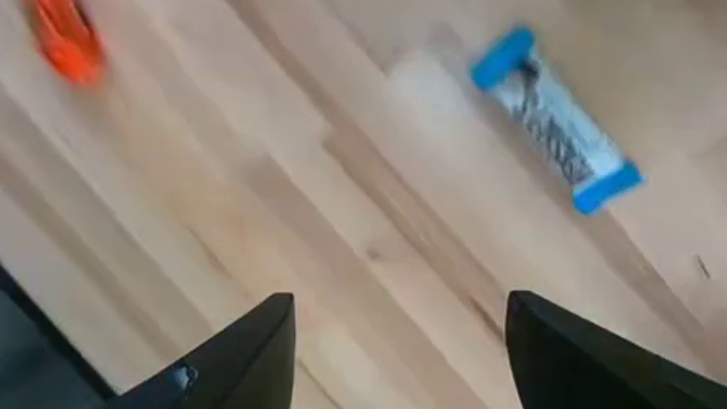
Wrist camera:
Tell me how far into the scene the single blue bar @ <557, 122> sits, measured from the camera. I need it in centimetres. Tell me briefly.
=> I'd say 25.7 cm.
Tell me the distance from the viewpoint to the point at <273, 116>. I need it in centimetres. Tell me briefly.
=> 31.9 cm from the camera.
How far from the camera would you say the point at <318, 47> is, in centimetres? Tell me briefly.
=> The point at <318, 47> sits about 29.7 cm away.
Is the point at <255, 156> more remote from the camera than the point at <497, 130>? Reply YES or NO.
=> YES.
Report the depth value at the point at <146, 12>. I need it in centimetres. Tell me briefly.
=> The point at <146, 12> sits about 32.7 cm away.
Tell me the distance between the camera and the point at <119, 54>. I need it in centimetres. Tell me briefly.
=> That's 34.3 cm.
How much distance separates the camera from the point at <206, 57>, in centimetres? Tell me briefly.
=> Depth: 32.2 cm.
